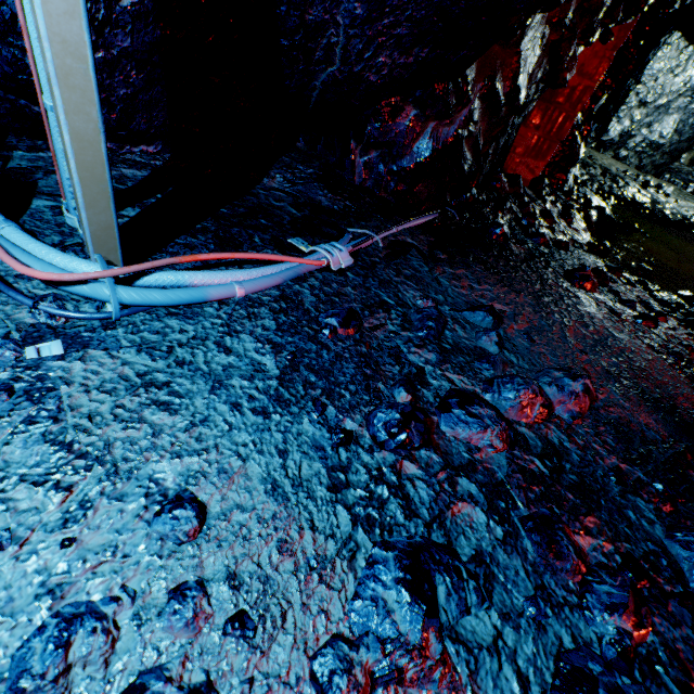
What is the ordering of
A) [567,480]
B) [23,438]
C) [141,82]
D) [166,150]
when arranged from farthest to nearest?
[166,150] > [141,82] > [567,480] > [23,438]

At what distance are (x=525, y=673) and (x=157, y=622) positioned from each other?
0.96m

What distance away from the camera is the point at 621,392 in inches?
80.8

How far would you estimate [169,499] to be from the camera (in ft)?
3.23

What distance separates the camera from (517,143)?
4.51 meters

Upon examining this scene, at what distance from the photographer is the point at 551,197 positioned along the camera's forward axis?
15.8 ft

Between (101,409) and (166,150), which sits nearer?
(101,409)

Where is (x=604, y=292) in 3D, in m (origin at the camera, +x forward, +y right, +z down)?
(3.22, 2.39, -0.51)

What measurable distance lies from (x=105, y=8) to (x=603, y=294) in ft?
13.0

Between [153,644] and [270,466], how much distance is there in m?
0.48

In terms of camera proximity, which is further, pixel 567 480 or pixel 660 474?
pixel 660 474

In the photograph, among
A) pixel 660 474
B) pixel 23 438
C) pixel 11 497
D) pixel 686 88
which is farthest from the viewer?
pixel 686 88

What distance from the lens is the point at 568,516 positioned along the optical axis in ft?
4.37

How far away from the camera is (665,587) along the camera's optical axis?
4.05ft

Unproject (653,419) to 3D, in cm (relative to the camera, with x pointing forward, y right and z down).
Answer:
(195, 173, 41)

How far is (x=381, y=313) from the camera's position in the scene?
1.92 metres

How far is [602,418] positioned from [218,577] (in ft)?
6.39

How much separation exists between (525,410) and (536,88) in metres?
3.40

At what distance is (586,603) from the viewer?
3.54ft

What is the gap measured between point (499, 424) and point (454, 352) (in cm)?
48

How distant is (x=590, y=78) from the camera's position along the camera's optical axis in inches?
157

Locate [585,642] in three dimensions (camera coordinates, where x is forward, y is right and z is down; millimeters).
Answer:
(1031, 707, 878)
